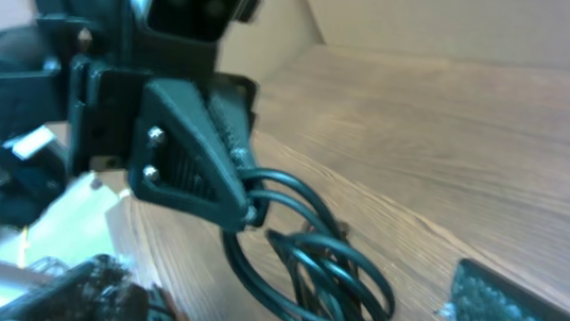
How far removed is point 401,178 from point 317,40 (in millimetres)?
719

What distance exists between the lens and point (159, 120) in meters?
0.160

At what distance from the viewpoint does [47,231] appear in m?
2.960

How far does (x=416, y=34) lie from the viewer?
770 mm

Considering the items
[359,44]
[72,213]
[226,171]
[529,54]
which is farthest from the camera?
[72,213]

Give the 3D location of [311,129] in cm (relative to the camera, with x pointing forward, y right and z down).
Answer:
(78.1, 6.1, -7.1)

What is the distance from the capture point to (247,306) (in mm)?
520

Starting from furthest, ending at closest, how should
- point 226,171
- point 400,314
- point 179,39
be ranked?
point 400,314 → point 179,39 → point 226,171

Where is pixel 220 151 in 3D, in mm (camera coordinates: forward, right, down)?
(147, -27, -4)

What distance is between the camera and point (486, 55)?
0.667 m

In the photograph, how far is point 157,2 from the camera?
155 millimetres

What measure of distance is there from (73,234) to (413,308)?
2.929 metres

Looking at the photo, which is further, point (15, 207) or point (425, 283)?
point (15, 207)

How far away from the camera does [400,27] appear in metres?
0.792

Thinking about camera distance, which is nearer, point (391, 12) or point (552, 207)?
point (552, 207)

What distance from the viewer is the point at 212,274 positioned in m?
0.599

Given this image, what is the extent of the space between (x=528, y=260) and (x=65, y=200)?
3.717 meters

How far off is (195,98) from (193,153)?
28 mm

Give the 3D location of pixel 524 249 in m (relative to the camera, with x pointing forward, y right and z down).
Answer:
(0.404, 0.285, 0.105)

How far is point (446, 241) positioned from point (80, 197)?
3.403 m

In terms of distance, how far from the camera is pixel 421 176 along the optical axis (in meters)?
0.546

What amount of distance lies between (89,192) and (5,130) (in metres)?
3.320
